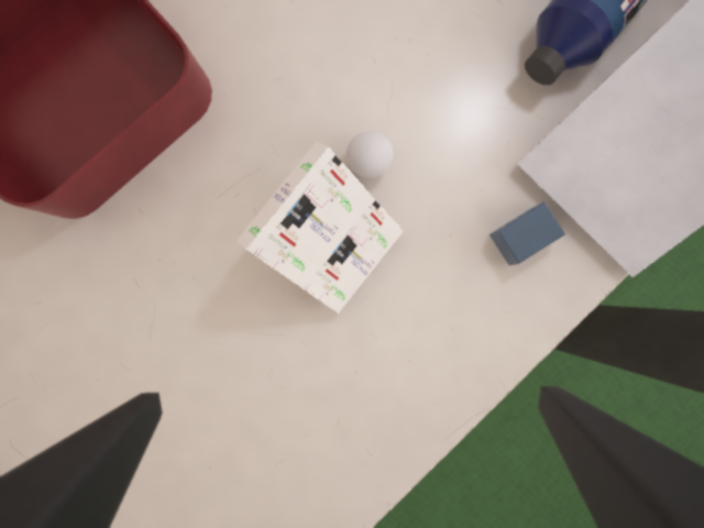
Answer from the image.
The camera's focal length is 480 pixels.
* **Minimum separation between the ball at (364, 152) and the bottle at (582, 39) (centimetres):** 13.2 centimetres
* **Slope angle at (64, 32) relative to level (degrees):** 0°
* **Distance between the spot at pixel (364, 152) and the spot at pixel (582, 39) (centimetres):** 19.4 centimetres
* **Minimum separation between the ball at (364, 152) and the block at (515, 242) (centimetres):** 10.5 centimetres
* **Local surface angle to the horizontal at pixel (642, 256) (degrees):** 25°
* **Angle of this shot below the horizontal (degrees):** 87°
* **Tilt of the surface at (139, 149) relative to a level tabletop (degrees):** 90°
